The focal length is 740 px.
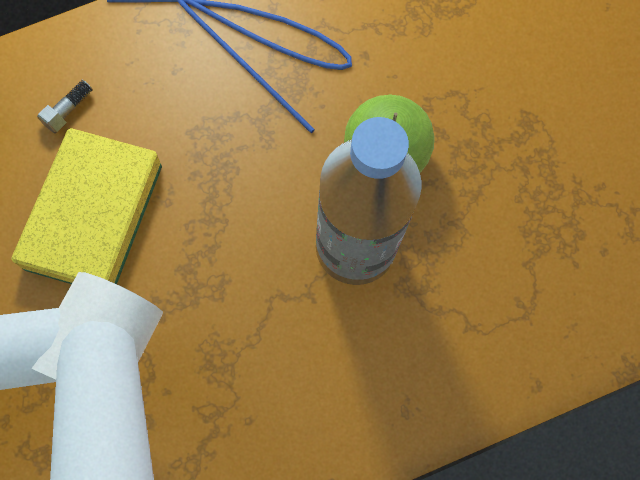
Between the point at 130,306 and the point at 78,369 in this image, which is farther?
the point at 130,306

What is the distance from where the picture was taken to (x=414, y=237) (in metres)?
0.560

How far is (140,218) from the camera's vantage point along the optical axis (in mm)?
553

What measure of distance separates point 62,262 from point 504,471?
33.6 centimetres

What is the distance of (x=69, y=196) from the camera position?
21.11 inches

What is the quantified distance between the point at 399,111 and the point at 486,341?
0.177 meters

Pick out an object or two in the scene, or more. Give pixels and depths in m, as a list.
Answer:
- sponge (88, 209): 0.533 m
- bolt (64, 107): 0.571 m

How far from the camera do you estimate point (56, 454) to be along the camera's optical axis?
0.314 meters

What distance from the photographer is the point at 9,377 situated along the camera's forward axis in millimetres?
405

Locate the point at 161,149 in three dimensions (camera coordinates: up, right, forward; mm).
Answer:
(71, -124, 577)

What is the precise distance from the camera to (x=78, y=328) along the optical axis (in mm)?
403

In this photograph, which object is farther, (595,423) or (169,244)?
(169,244)

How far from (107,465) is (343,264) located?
24.5 cm

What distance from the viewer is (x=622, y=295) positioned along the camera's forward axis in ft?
1.804

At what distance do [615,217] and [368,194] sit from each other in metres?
0.256

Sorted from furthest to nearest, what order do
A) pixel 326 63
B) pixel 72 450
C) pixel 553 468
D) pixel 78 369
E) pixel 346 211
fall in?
pixel 326 63 > pixel 553 468 > pixel 346 211 > pixel 78 369 > pixel 72 450

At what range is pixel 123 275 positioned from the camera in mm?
544

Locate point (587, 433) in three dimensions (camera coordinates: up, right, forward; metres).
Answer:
(-0.132, 0.183, 0.506)
